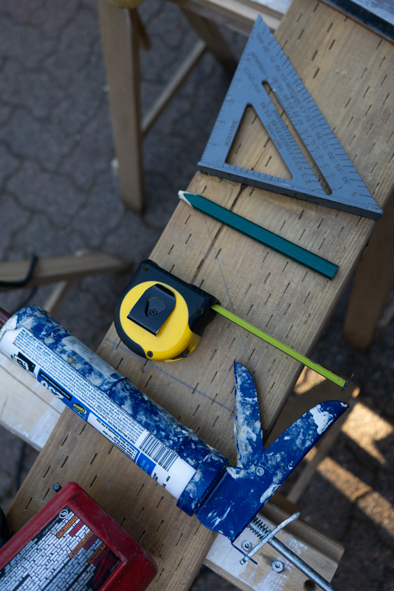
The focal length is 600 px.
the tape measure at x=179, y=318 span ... 226 mm
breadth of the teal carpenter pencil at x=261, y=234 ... 13 mm
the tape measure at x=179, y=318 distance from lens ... 557 mm
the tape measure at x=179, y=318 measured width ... 74 mm
